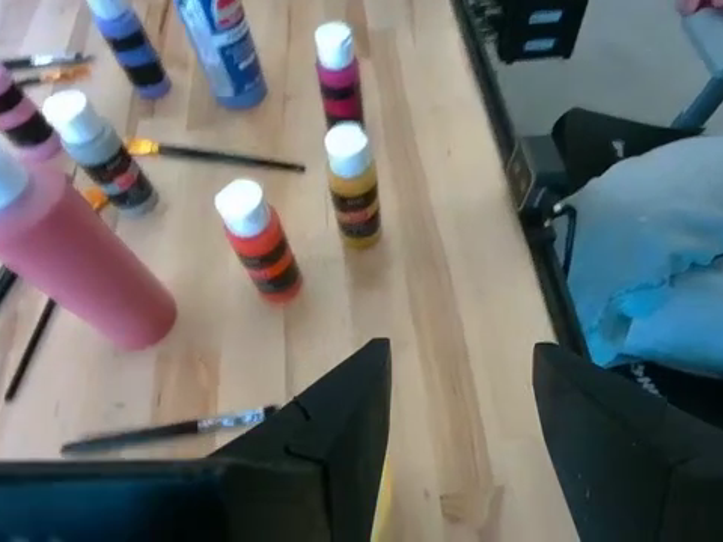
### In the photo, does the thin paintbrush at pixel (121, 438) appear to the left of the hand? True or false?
true

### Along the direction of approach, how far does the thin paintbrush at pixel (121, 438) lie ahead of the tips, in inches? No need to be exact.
The forward offset of the thin paintbrush at pixel (121, 438) from the gripper's fingertips along the gripper's pointing direction is 6 inches.

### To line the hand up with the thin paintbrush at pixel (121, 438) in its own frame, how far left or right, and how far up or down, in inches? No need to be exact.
The alignment correction needed for the thin paintbrush at pixel (121, 438) in the gripper's frame is 8 inches left and 6 inches down.

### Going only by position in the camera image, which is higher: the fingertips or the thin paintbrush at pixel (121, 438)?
The fingertips are higher in the camera image.

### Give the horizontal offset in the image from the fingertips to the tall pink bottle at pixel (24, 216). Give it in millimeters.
The off-center distance of the tall pink bottle at pixel (24, 216) from the gripper centerline is 192 millimeters left.

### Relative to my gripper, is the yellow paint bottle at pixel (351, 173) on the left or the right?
To line up with the yellow paint bottle at pixel (351, 173), the gripper must shift left.

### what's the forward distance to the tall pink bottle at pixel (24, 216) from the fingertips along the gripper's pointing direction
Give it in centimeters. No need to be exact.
Measured along the approach axis, the fingertips are short of the tall pink bottle at pixel (24, 216) by 12 centimeters.

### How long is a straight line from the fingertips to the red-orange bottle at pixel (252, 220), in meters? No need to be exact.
The Euclidean distance from the gripper fingertips to the red-orange bottle at pixel (252, 220) is 0.20 meters.

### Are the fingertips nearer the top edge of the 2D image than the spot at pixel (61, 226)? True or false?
False.

